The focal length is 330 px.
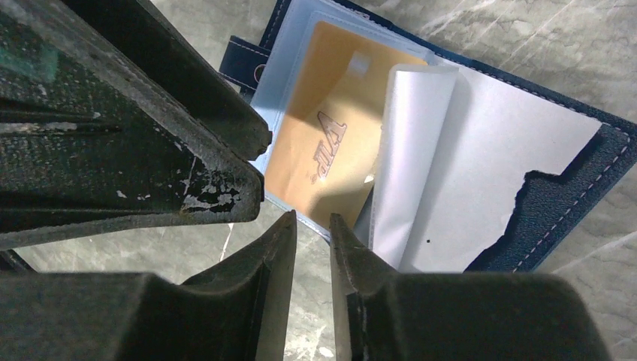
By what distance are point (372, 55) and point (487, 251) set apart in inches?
3.88

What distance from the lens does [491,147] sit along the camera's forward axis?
0.132 metres

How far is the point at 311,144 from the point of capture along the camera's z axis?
0.161 meters

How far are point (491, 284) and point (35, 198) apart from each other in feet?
0.281

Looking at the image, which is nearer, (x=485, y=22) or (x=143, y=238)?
(x=485, y=22)

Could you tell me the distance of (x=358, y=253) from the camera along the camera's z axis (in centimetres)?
9.5

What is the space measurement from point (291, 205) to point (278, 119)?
4.5 centimetres

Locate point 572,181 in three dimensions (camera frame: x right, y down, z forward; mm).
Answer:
(95, 1, 124)

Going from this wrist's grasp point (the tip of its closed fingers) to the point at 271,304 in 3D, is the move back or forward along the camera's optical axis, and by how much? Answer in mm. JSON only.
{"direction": "back", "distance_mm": 68}

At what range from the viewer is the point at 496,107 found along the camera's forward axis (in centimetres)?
13.0

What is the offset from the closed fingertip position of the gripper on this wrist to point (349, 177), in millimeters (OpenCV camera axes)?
(18, -19, 6)

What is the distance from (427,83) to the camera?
0.389 feet

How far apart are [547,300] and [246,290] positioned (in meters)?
0.049

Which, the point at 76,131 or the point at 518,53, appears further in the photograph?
the point at 518,53

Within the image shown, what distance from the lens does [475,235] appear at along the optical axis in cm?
14.0

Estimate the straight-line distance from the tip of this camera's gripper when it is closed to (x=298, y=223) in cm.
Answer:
3.1

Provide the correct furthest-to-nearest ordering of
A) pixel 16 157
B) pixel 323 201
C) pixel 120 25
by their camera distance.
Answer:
pixel 323 201
pixel 120 25
pixel 16 157

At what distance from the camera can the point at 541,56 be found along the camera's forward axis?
12.3 cm

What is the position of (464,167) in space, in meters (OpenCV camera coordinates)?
(0.059, -0.005, 0.137)

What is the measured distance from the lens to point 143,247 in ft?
0.783

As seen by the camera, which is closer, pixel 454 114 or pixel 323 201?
pixel 454 114

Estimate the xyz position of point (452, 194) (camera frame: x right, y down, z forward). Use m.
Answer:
(0.055, 0.007, 0.140)

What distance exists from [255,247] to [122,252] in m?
0.205

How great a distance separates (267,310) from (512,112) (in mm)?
117

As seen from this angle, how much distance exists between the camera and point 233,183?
0.259 ft

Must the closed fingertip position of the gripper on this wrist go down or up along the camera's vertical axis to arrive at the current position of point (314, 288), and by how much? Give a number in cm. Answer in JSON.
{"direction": "down", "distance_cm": 4.2}

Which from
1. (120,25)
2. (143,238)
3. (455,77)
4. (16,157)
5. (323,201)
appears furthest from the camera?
(143,238)
